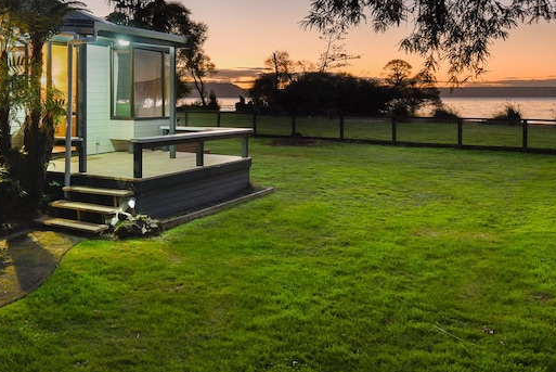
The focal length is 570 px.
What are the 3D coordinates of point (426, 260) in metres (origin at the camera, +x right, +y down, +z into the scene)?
(1.52, 0.76, 7.03)

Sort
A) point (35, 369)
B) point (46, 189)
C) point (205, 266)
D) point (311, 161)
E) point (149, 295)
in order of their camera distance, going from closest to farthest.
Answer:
point (35, 369)
point (149, 295)
point (205, 266)
point (46, 189)
point (311, 161)

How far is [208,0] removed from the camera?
13300 millimetres

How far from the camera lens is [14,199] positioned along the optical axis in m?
7.58

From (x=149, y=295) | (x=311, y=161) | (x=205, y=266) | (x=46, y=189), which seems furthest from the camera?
(x=311, y=161)

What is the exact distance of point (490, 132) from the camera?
26065 mm

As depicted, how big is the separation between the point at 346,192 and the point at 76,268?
6.12 meters

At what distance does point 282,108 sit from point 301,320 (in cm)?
2608

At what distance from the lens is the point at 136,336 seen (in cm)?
447

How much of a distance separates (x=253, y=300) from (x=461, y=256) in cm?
295

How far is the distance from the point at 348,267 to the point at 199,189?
3.58 metres

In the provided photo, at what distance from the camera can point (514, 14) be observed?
3752 millimetres

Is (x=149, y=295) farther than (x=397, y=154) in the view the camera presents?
No

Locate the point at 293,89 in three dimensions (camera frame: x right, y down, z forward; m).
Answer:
(0.66, -5.15, 30.55)

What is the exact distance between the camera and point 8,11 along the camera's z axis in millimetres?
6800

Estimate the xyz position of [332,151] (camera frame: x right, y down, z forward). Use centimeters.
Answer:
(144, -109, 1752)

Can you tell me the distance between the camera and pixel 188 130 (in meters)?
12.8

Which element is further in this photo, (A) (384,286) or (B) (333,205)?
(B) (333,205)

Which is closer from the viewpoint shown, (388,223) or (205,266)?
(205,266)

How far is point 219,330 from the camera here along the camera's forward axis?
15.4 ft

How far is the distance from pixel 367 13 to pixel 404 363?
239 centimetres

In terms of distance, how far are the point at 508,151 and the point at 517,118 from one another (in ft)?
13.8

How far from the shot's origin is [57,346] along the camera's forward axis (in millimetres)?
4165
